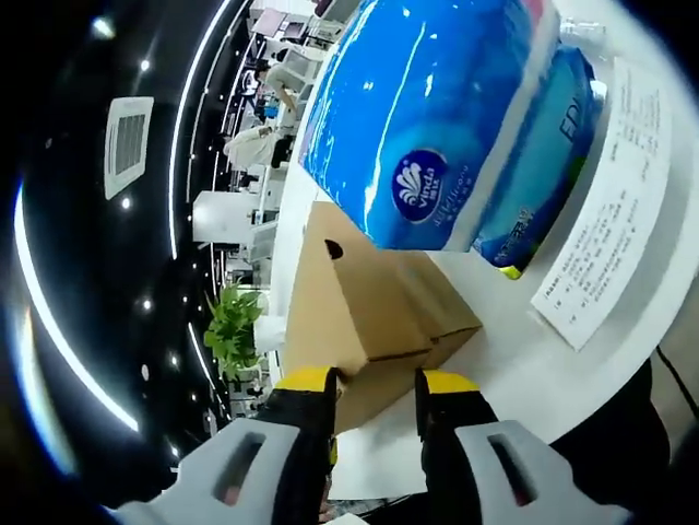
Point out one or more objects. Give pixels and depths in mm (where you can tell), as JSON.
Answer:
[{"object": "printed paper sheet", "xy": [601, 208]}, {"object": "green plant", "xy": [232, 323], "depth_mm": 690}]

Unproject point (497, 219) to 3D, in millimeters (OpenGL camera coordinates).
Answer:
(55, 20, -86)

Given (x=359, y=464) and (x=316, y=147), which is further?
(x=359, y=464)

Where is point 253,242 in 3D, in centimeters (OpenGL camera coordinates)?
(-63.7, 14.1, -118.0)

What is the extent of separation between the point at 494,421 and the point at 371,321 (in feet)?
0.255

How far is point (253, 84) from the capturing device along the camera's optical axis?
2.043 meters

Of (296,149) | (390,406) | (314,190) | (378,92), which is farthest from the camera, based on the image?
(296,149)

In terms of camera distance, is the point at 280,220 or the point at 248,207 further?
the point at 248,207

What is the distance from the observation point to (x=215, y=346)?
2.169ft

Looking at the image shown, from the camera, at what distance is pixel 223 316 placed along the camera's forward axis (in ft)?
2.255

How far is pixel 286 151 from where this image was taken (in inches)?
90.89

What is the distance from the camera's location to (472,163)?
5.8 cm

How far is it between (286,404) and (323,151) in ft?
0.325

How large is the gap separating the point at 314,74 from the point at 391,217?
265.5 centimetres

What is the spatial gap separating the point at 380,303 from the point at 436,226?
72mm

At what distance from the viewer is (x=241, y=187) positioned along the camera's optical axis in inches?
192.09

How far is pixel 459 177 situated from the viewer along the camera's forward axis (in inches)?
2.31

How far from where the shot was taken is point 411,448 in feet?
0.654
